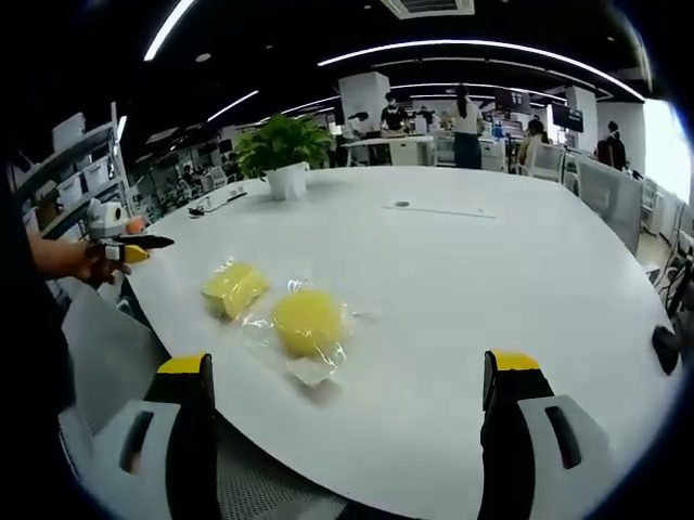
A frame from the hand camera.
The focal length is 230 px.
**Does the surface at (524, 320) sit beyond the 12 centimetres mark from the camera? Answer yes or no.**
Yes

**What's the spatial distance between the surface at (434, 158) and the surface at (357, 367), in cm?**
Close to 330.1 centimetres.

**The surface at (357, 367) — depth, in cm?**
Maybe 22.1 centimetres.

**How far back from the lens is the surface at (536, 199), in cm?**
Looks like 53.9 centimetres.

